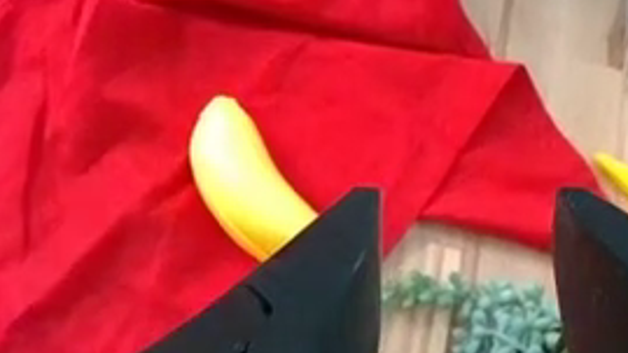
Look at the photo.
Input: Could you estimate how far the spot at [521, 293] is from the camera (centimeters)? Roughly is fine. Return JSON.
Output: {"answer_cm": 37}
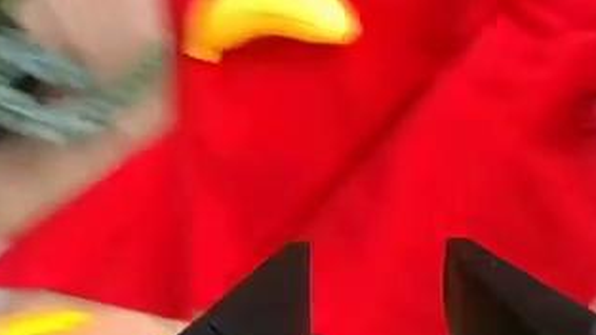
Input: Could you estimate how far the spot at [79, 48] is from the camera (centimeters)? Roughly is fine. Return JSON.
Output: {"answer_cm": 40}
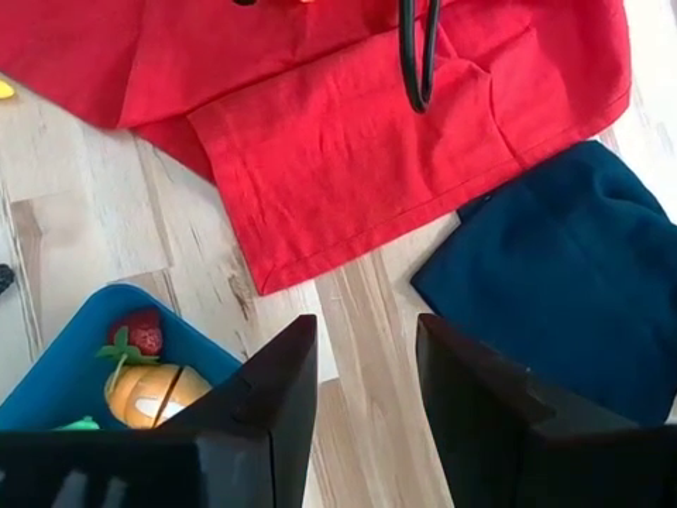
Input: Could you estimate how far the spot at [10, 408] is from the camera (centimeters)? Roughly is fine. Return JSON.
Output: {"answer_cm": 22}
